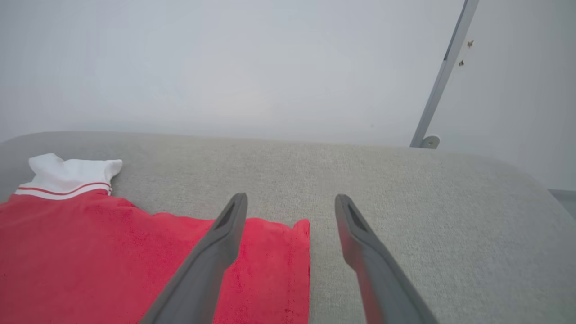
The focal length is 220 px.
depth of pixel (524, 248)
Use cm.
About 22.6 cm.

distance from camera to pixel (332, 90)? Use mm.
About 473 mm.

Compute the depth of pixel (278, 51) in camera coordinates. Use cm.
About 43.6 cm.

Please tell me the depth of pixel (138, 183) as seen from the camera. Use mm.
About 313 mm.

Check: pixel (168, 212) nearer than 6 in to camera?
No.

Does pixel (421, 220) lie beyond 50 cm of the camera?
No.

